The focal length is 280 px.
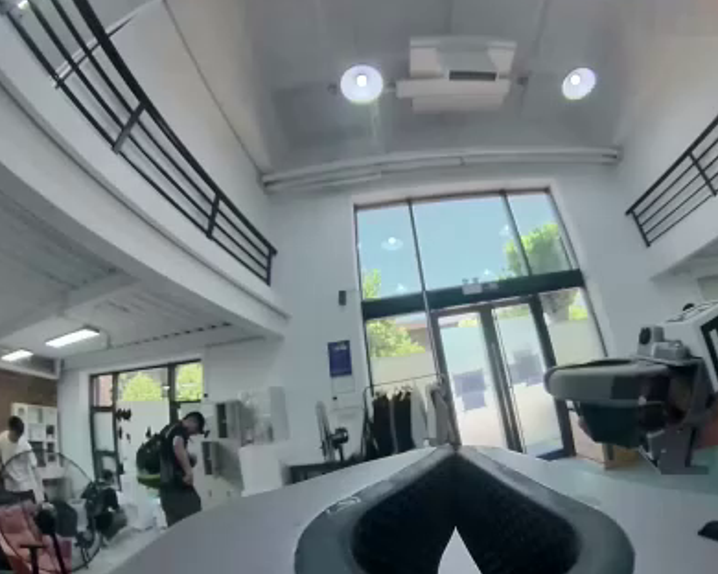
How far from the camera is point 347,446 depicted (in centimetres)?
355.2

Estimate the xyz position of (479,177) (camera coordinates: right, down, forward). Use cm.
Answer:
(212.2, -209.8, 467.3)

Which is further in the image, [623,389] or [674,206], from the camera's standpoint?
[674,206]

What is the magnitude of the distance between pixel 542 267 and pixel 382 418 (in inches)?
145.40

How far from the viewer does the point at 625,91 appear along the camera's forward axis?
317.4 centimetres

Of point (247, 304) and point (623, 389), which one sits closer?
point (623, 389)

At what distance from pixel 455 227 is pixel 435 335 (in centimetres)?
207.7

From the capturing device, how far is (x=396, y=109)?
15.340ft

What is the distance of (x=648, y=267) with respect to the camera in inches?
129.98

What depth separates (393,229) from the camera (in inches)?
198.45

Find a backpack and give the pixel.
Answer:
(151,457)

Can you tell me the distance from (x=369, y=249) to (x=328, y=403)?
2.638 metres

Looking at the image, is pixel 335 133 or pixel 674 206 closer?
pixel 674 206

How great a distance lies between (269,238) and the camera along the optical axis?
511.9 centimetres

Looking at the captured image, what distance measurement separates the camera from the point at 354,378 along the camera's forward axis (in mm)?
3898

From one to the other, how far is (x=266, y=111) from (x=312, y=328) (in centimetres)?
379.0

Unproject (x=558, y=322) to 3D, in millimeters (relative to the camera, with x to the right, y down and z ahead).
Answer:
(3249, 571, 3760)

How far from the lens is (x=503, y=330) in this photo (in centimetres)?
396.6
